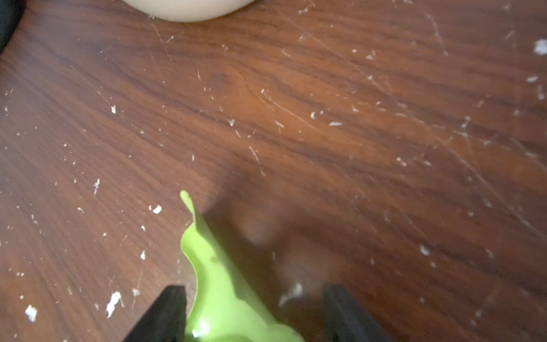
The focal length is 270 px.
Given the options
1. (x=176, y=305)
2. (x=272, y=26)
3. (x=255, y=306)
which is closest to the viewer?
(x=176, y=305)

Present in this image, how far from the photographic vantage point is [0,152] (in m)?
0.228

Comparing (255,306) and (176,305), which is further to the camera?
(255,306)

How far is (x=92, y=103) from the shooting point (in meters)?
0.189

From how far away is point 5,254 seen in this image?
196 mm

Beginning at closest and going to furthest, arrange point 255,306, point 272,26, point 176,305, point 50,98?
1. point 176,305
2. point 255,306
3. point 272,26
4. point 50,98

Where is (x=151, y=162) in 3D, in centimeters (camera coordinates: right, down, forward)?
(-7.4, -0.5, 15.7)

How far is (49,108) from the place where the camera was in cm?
21.0

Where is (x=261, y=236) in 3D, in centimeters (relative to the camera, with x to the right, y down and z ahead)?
(-0.6, 2.7, 12.6)

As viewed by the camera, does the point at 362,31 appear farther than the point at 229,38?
No

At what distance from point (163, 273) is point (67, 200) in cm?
10.3

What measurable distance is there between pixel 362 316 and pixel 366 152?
0.187ft

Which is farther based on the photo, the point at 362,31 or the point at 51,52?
the point at 51,52

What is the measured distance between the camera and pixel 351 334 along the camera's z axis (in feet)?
0.254

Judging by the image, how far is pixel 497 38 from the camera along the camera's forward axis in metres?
0.107

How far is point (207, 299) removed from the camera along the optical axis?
11.6cm

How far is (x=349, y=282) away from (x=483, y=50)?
3.75 inches

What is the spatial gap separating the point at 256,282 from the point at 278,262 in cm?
1.3

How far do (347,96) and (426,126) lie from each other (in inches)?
1.25

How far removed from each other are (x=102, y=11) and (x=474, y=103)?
0.263 m

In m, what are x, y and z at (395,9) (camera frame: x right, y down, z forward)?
(0.053, -0.067, 0.121)

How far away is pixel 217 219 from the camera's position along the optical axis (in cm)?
13.5

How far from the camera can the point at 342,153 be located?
11.9 centimetres
